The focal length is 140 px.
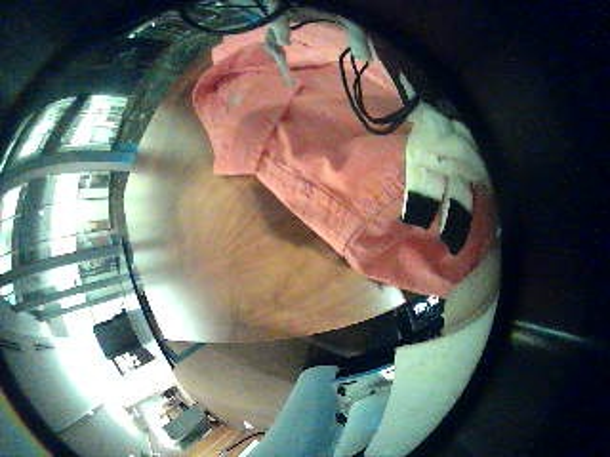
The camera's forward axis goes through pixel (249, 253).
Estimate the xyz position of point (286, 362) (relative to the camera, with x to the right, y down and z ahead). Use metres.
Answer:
(0.335, 0.947, 1.018)

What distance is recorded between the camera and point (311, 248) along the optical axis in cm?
11.0

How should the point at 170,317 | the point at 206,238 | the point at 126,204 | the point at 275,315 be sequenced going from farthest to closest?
the point at 126,204
the point at 170,317
the point at 206,238
the point at 275,315

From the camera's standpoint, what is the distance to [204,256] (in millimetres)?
187

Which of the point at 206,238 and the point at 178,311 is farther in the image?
the point at 178,311

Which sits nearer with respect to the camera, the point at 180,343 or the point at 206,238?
the point at 206,238

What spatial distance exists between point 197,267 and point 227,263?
0.063m

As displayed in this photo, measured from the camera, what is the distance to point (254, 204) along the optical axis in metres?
0.133

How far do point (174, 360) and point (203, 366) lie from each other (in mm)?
1611

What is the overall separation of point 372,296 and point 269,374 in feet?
5.257

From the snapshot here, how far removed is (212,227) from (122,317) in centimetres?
487.2

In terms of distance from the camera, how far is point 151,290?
0.362m

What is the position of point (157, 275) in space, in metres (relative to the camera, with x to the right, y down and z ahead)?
(-0.219, 0.053, 0.307)

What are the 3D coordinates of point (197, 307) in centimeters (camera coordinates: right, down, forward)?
(-8.5, 9.1, 22.2)

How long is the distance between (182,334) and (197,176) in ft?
1.081

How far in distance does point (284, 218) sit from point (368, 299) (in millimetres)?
98

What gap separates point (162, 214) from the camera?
0.244 metres

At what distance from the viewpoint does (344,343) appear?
0.731 metres

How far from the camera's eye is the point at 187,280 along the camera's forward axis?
22.3cm

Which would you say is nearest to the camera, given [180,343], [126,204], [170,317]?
[170,317]

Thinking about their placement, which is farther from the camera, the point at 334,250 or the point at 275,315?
the point at 275,315

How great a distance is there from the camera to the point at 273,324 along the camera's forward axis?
0.142 meters

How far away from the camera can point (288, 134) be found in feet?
0.295
